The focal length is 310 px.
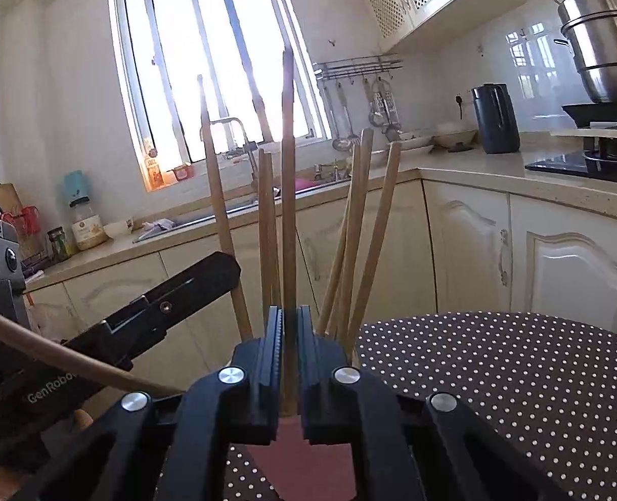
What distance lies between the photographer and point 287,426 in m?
0.127

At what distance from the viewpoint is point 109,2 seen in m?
1.012

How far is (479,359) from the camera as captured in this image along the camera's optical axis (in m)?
0.258

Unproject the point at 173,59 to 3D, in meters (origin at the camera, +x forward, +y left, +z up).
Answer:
(1.289, 0.691, 0.996)

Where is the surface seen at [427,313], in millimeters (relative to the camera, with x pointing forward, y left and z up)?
(1090, -444, -235)

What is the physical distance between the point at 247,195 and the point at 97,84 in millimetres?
1000

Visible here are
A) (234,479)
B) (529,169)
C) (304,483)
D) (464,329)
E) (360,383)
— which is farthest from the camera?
(529,169)

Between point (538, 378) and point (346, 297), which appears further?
point (538, 378)

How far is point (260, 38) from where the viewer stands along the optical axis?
1333 millimetres

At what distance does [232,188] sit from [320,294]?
69.4cm

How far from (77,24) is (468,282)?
217.6 cm

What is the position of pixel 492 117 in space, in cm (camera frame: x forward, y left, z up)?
(80.4, -59.9, 41.4)

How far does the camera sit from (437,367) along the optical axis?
27.0 centimetres

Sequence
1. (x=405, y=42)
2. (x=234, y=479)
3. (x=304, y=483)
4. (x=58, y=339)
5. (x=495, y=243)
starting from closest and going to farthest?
(x=304, y=483) < (x=234, y=479) < (x=495, y=243) < (x=58, y=339) < (x=405, y=42)

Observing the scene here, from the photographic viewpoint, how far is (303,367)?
0.280ft

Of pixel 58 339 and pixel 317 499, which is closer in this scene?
pixel 317 499

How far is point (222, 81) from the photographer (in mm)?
1371

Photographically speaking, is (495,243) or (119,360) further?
(495,243)

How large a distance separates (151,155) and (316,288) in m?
1.020

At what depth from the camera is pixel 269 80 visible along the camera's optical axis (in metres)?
1.406

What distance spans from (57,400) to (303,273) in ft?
2.996

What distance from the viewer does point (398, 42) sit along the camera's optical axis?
3.778ft

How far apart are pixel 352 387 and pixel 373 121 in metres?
1.534
